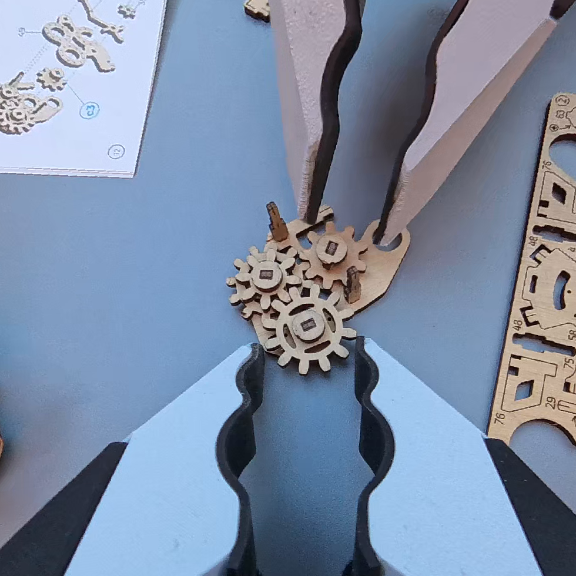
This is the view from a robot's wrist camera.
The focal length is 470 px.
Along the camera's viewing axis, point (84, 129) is 0.21 meters out.
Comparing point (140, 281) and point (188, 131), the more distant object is point (188, 131).
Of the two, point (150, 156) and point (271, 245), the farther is point (150, 156).
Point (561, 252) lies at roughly 0.16 meters from the camera.
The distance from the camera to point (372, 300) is 0.16 meters.
